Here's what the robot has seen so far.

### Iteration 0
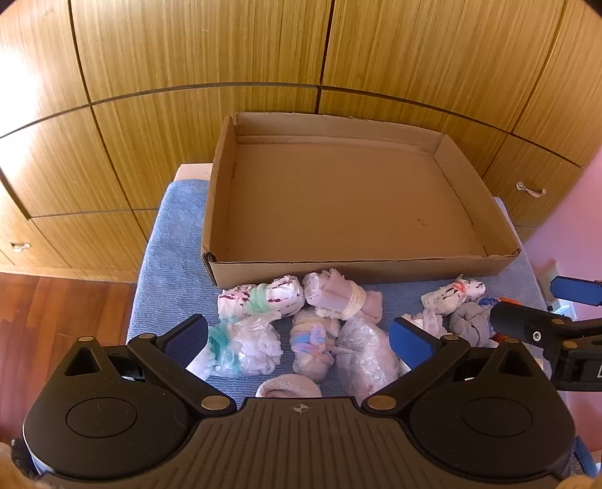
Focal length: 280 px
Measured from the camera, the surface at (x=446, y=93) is 12.3 in away.

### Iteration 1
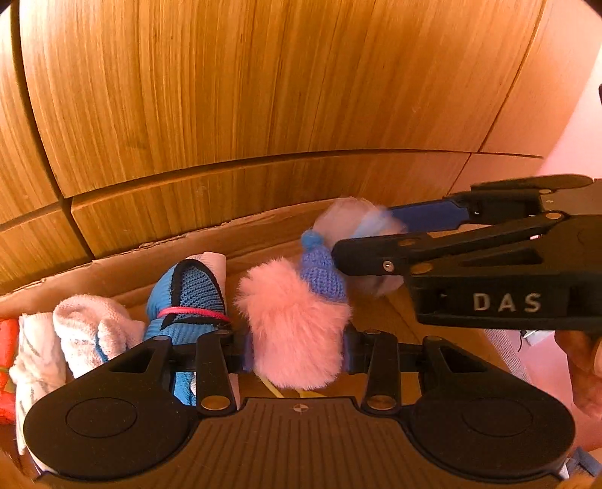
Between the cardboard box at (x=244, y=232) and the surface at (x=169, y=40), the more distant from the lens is the cardboard box at (x=244, y=232).
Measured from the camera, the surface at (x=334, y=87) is 5.7 in away.
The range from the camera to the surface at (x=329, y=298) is 5.5 in.

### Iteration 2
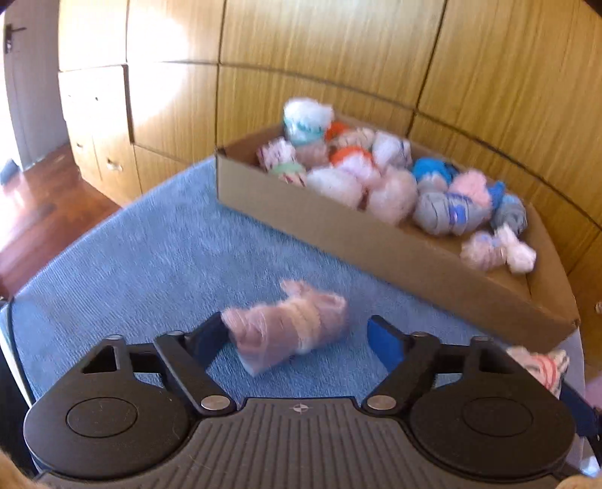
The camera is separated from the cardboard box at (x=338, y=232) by 7.2 in.
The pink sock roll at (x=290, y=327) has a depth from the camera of 5.0 in.
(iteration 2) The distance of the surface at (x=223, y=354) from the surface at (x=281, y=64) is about 15.3 in.
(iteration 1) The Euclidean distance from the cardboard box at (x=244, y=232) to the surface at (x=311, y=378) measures 4.4 in.
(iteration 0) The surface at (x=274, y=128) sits 13.6 in from the camera.
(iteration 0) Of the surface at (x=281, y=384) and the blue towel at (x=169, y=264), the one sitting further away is the blue towel at (x=169, y=264).
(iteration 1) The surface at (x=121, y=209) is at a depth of 5.5 in.
